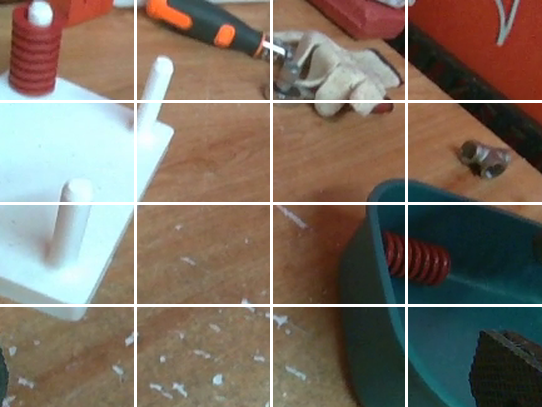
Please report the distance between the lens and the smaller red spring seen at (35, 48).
About 28.2cm.

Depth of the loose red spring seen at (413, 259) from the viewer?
34.5cm or so.

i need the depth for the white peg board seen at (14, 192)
25.6cm from the camera.

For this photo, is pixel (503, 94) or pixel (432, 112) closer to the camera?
Pixel (432, 112) is closer to the camera.

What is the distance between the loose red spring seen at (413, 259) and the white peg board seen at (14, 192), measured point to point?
25.7cm or so.

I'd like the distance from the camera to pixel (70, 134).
I'd say 30.1cm.

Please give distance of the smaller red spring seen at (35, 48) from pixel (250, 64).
Around 24.3cm, point to point.

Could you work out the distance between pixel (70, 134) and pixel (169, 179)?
Straight line: 7.2cm.

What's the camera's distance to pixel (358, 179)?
Somewhere near 43.1cm.

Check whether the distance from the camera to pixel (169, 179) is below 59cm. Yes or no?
yes

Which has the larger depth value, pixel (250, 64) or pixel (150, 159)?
Looks like pixel (250, 64).

